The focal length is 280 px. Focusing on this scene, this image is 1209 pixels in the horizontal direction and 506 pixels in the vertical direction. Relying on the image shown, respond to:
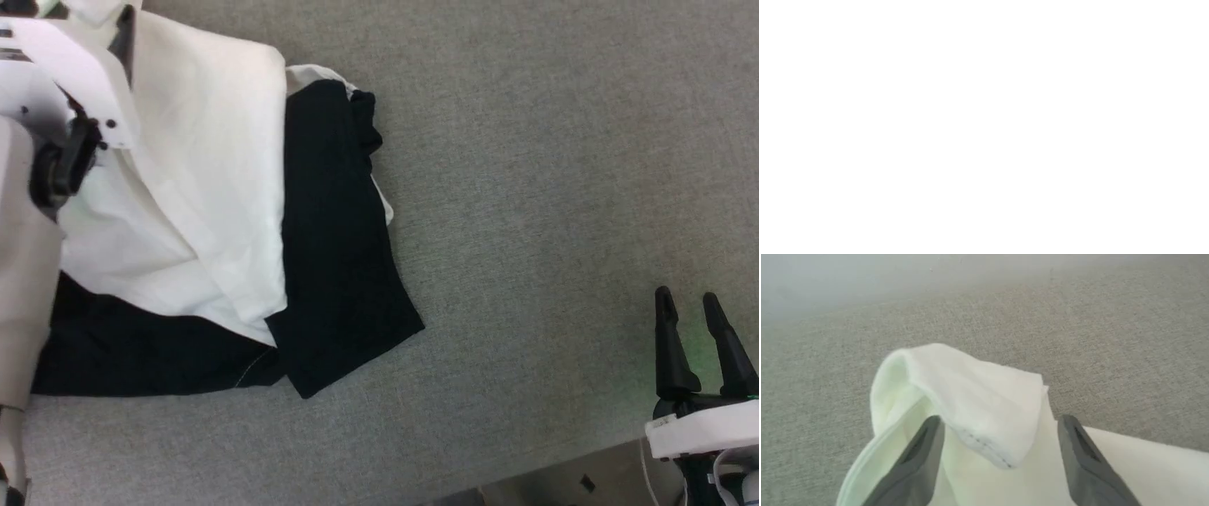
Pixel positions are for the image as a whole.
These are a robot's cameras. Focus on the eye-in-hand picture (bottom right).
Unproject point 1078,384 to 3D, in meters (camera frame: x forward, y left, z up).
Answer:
(0.158, -0.053, -0.003)

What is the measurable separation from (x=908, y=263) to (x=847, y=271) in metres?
0.059

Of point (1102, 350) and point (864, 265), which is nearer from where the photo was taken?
point (1102, 350)

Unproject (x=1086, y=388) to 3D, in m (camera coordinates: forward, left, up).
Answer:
(0.156, -0.057, -0.005)

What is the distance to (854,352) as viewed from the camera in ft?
0.588

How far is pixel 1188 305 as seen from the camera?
0.200 m

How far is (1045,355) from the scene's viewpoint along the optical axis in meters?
0.173

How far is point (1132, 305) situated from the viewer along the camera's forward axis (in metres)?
0.200

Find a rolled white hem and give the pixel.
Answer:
(966, 401)

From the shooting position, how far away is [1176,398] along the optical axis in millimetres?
150

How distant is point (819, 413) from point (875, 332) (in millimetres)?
61

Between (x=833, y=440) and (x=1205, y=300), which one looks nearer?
(x=833, y=440)

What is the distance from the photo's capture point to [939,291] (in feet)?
1.103

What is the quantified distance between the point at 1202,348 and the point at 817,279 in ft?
1.123

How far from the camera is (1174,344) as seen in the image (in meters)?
0.176

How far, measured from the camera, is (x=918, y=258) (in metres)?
0.295

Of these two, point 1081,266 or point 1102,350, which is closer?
point 1102,350

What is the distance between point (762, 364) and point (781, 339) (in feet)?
0.067
